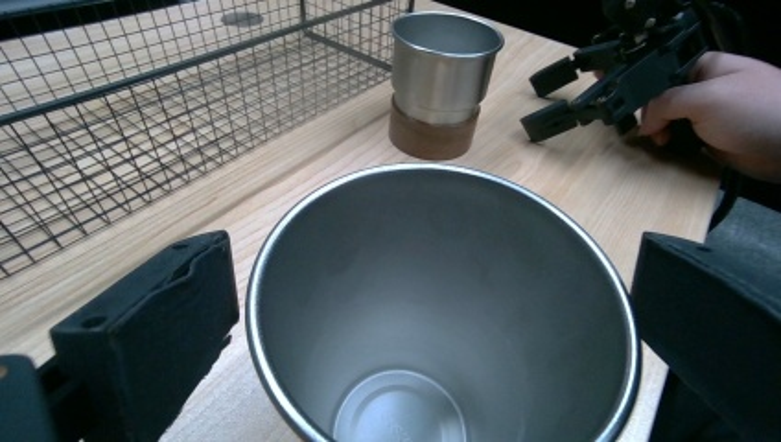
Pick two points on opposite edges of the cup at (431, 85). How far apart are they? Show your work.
Physical size ~ 6.6 cm
Edge pixels: (393, 84), (486, 87)
Apparent size = sqrt((486 - 393)**2 + (87 - 84)**2) = 93 px
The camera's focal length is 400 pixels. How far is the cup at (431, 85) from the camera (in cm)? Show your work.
Depth = focal length * physical size / apparent size = 400 * 6.6 / 93 = 28.4 cm
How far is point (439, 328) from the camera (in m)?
0.15
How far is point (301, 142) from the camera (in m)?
0.31
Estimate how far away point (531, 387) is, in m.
0.12
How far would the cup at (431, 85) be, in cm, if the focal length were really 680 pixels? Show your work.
Depth = focal length * physical size / apparent size = 680 * 6.6 / 93 = 48.3 cm
